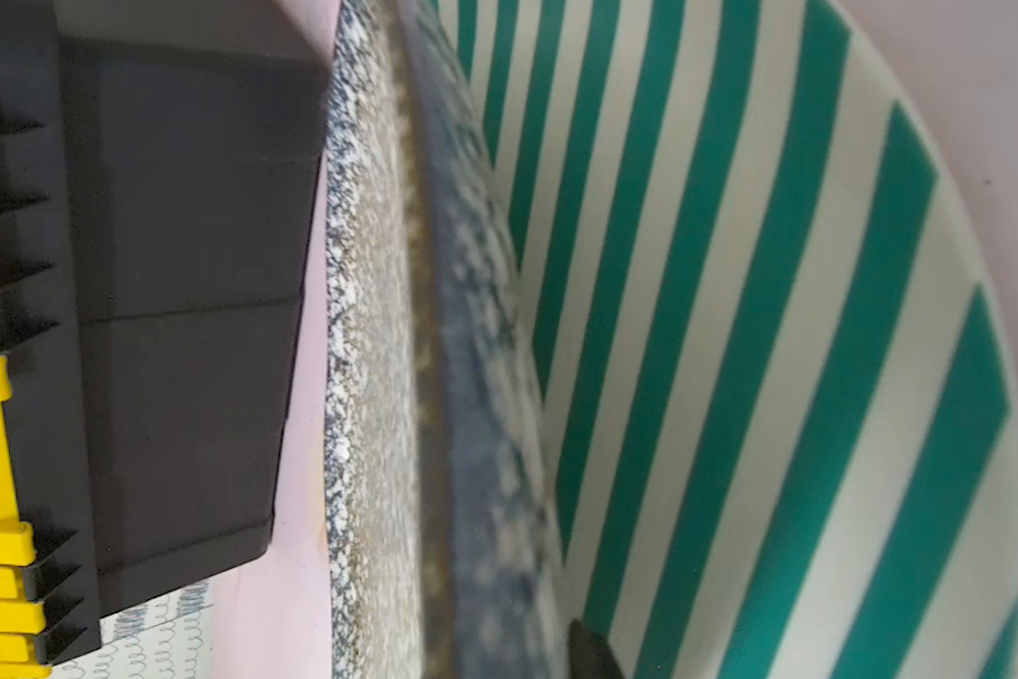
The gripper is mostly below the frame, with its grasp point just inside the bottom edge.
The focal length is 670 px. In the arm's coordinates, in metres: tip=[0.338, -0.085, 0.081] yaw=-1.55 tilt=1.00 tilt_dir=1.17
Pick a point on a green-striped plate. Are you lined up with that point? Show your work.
Green-striped plate: pixel (758, 328)
Where the gripper would land if lowered vertically: (797, 543)
Error right in the image ≈ -0.010 m
Error up in the image ≈ 0.039 m
Image right, in the arm's axes = (cos(yaw), sin(yaw)) = (cos(-1.55), sin(-1.55)) = (0.021, -1.000)
Image up, in the arm's axes = (-sin(yaw), cos(yaw)) = (1.000, 0.021)
Move = error right * image right + error up * image up = -0.010 * (0.021, -1.000) + 0.039 * (1.000, 0.021) = (0.039, 0.011) m
New position = tip + move = (0.338, -0.085) + (0.039, 0.011) = (0.377, -0.074) m
Distance to move = sqrt(0.039^2 + 0.011^2) = 0.041 m
Lined up (within 0.02 m)? 0.041 >= 0.02, so no
